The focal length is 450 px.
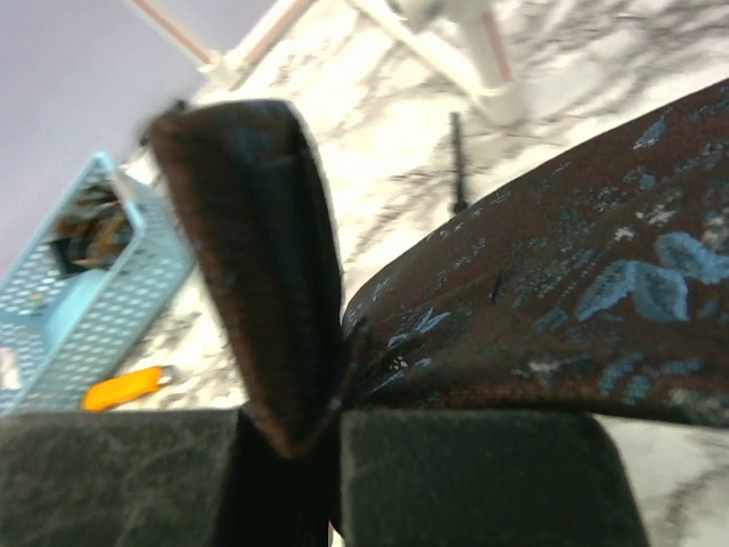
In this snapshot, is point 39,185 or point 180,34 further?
point 39,185

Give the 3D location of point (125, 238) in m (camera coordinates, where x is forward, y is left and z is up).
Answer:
(0.544, 0.297, 0.047)

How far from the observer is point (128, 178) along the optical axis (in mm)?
550

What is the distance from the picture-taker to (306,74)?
537 millimetres

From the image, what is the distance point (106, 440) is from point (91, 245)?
642mm

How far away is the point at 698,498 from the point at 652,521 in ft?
0.09

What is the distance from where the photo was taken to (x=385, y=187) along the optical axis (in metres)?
0.42

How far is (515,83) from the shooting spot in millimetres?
332

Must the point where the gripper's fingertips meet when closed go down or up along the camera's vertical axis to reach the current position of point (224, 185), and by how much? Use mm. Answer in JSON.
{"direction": "up", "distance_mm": 30}

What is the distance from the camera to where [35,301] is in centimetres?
63.7

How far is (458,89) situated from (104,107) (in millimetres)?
519

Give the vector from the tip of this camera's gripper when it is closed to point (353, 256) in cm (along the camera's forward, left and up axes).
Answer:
(26.8, 0.8, 3.8)

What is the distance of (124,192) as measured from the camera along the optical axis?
19.91 inches

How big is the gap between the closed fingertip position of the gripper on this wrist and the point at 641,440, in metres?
0.22

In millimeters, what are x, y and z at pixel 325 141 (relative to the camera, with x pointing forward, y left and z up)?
(484, 47, 146)

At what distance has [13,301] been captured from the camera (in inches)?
24.26

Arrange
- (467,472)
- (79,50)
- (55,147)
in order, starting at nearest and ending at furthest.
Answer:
(467,472) → (79,50) → (55,147)

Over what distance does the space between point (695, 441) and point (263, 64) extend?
604mm

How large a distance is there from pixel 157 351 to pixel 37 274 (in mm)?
254

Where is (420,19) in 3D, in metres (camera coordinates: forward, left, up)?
(0.252, -0.030, 0.146)

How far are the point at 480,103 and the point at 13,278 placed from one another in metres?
0.64

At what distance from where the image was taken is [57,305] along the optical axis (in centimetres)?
65.8

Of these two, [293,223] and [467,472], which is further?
[293,223]

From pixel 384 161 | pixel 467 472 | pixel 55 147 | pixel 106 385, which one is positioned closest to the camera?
pixel 467 472

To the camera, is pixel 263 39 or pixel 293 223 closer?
pixel 293 223

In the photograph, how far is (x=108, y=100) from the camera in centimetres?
63.1

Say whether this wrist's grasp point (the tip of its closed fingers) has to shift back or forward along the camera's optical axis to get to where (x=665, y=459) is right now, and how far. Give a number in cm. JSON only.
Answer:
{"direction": "forward", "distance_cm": 10.8}
